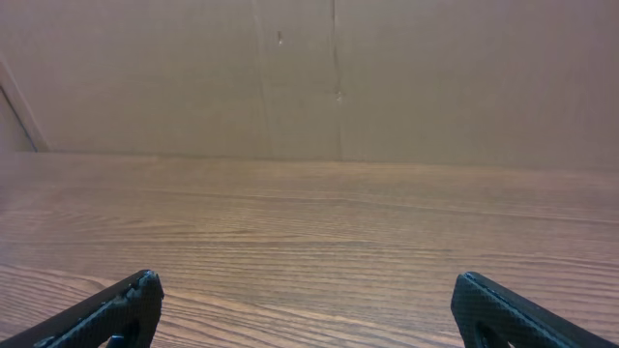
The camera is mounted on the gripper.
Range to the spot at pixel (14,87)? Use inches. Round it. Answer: 31 inches, roughly.
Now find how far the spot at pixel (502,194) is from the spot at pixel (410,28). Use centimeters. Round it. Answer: Estimated: 30 centimeters.
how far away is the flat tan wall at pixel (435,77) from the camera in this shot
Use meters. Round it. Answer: 0.53 meters from the camera.
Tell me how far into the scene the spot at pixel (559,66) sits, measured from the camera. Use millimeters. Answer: It's 474 millimeters away.
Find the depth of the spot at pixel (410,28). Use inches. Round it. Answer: 20 inches.
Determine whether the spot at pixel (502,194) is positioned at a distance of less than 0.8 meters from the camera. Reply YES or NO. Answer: YES.
